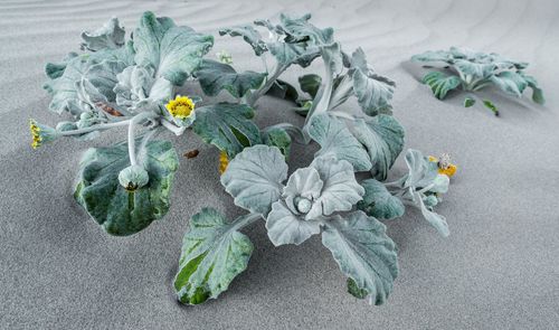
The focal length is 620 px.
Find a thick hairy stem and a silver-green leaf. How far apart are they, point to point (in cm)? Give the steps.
Thick hairy stem: at (95, 128), depth ≈ 45.4 cm
Silver-green leaf: at (116, 196), depth ≈ 42.8 cm
Offset in the image plane ≈ 5.4 cm
Depth offset = 45.4 - 42.8 = 2.6 cm
Straight-line distance = √(offset in the image plane² + depth offset²) = √(5.4² + 2.6²) = 6.0 cm
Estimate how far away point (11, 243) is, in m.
0.451
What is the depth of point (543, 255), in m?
0.519
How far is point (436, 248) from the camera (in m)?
0.506
